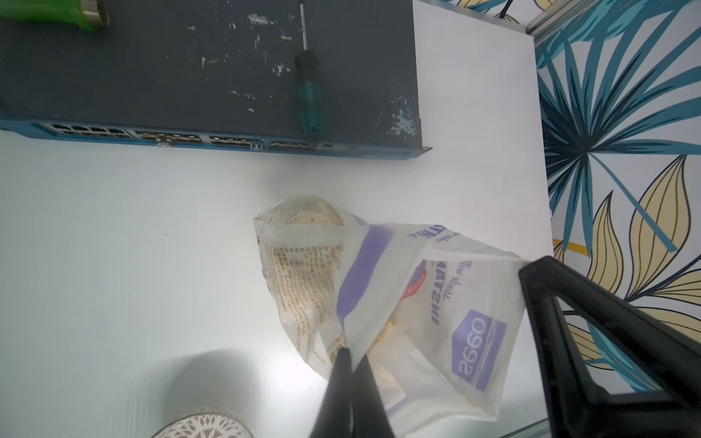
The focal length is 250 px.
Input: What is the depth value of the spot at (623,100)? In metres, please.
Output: Estimated at 0.424 m.
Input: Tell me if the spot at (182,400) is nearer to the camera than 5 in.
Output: no
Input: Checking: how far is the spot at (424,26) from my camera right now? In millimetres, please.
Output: That's 427 mm.
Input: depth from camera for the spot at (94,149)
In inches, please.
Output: Looks like 10.5 in.
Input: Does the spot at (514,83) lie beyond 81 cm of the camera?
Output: no
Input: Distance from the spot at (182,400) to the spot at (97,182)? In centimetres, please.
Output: About 24.3 cm, straight-line.
